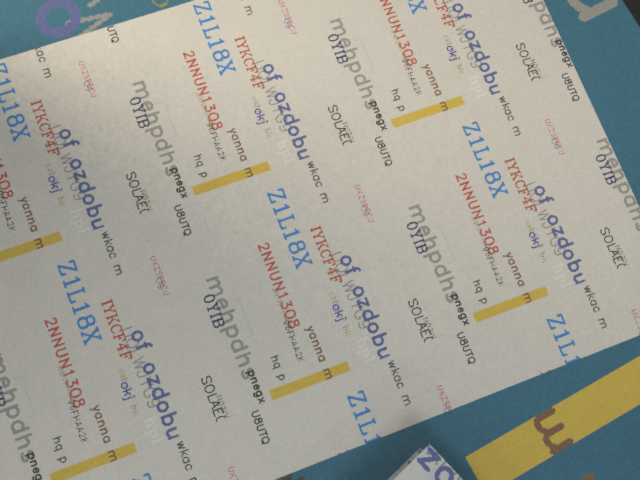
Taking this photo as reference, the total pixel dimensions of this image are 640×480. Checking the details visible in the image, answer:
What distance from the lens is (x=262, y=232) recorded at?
0.482m

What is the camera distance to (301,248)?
0.482m

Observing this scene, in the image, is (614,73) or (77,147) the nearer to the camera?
(77,147)

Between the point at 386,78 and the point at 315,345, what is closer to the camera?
the point at 315,345

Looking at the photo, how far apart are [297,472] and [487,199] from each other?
14.5 centimetres

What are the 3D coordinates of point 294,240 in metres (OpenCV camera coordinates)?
(-0.011, 0.000, 0.483)

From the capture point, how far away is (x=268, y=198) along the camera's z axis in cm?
48.6

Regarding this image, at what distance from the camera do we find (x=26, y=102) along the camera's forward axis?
486 millimetres

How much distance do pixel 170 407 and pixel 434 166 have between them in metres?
0.155

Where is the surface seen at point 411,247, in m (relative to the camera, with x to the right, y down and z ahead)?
(0.040, 0.003, 0.488)

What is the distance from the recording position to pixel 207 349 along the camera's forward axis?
0.467m

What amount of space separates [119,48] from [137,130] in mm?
39

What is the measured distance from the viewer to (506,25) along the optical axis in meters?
0.520

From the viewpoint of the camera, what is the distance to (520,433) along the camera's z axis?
18.61 inches

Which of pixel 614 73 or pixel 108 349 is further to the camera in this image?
pixel 614 73

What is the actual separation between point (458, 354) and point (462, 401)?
0.020 metres

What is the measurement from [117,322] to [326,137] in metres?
0.121

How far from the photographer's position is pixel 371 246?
48.6cm

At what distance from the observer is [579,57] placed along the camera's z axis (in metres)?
0.520

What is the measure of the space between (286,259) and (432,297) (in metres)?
0.065

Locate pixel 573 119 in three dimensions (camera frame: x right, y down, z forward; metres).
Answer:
(0.115, -0.055, 0.512)
